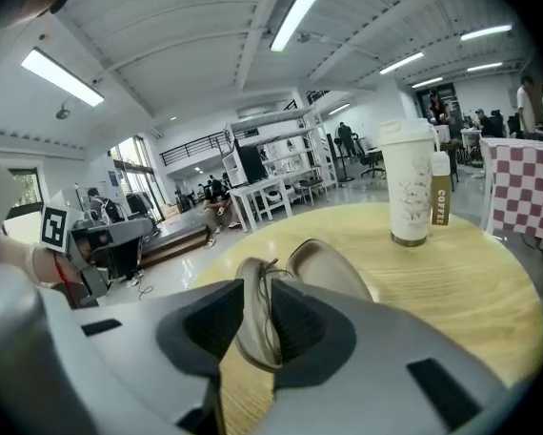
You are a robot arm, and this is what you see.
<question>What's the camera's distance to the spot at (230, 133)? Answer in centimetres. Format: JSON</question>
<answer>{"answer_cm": 214.5}</answer>
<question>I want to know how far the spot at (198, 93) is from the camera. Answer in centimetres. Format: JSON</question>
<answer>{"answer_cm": 214.5}</answer>
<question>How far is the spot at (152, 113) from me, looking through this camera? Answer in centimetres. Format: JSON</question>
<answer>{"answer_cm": 189.8}</answer>
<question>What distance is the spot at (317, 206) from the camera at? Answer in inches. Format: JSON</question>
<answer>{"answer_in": 98.6}</answer>
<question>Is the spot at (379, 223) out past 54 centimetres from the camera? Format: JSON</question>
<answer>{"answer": false}</answer>
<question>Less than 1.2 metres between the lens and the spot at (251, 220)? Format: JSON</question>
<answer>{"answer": false}</answer>
